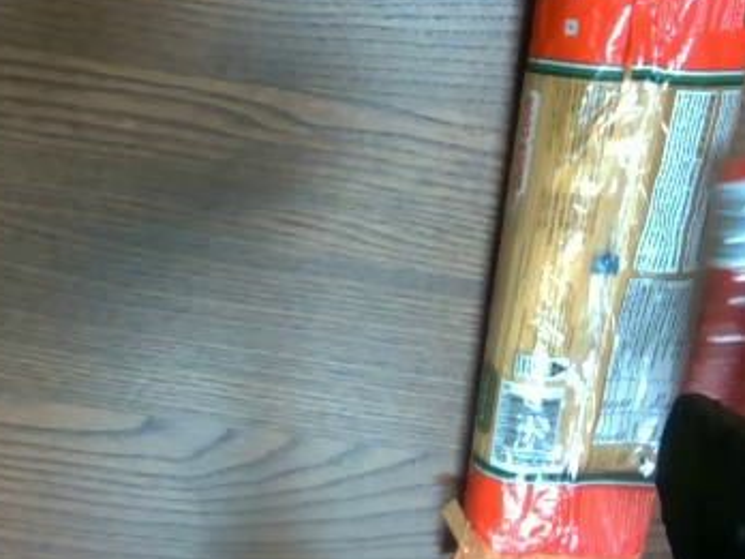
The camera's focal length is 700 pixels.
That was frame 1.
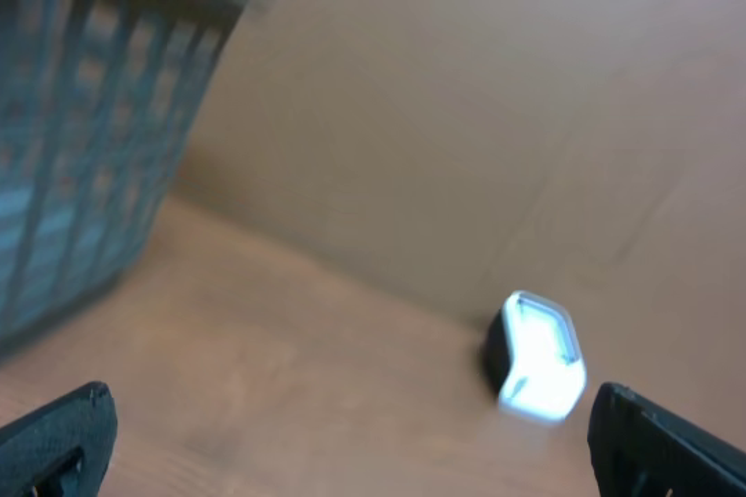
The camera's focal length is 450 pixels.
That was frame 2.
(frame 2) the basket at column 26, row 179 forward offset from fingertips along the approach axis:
0.14 metres
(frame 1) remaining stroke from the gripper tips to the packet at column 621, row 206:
0.17 metres
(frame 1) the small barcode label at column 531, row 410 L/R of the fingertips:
right
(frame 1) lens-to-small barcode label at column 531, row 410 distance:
0.30 metres
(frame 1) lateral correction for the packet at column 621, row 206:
right
